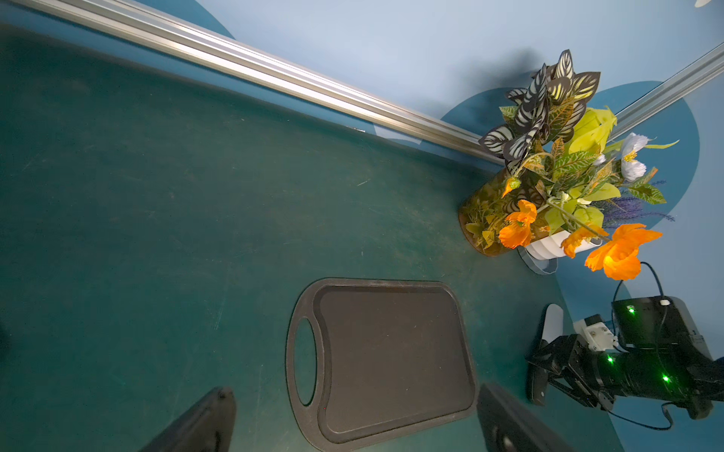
how far do I still have to push forward to be even with the board seen at (391, 351)

20.1 centimetres

I need to line up with the board seen at (391, 351). How far sideways?

right: 4.9 centimetres

